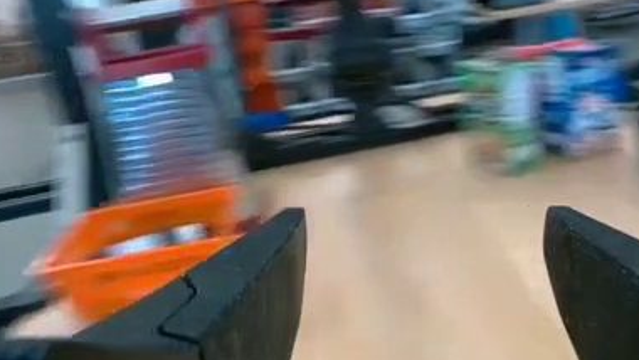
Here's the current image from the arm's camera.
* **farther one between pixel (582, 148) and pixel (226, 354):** pixel (582, 148)
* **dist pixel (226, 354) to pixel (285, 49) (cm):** 255.6
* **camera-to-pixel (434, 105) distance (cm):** 84.7
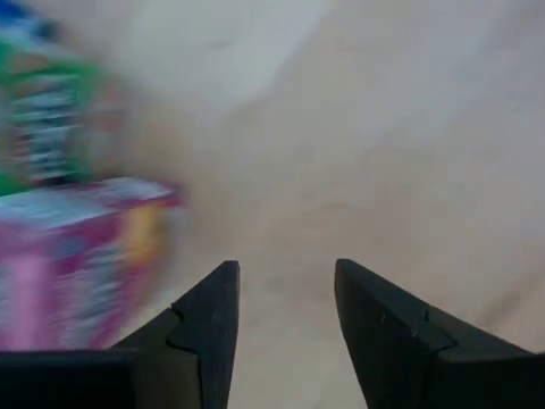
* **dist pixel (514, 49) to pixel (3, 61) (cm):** 24.2
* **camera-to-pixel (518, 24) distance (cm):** 20.1
